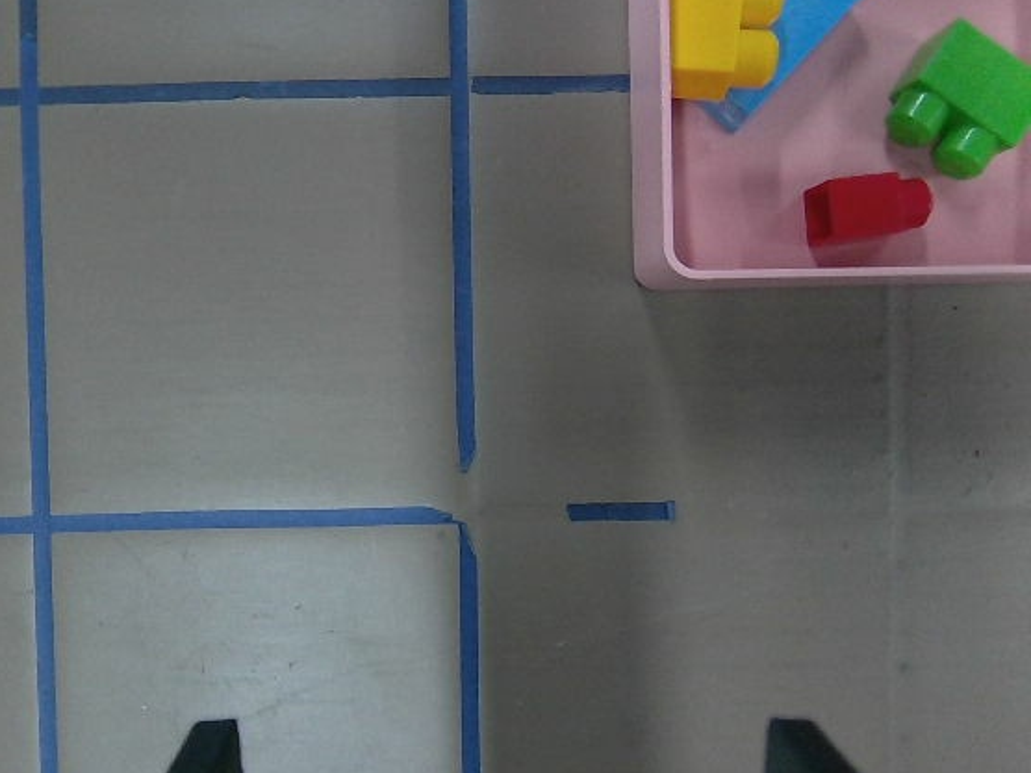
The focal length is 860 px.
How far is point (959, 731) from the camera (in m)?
0.485
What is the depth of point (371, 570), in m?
0.486
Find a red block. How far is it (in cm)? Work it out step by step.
Pixel: (866, 212)
Opposite edges: (861, 175), (874, 242)
Size in the image = √((874 − 861)² + (242 − 175)²) = 68 px
Real size ≈ 3.5 cm
Distance from the camera = focal length × real size / size in the image = 860 × 3.5 / 68 = 44.3 cm
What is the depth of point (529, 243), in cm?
48.2
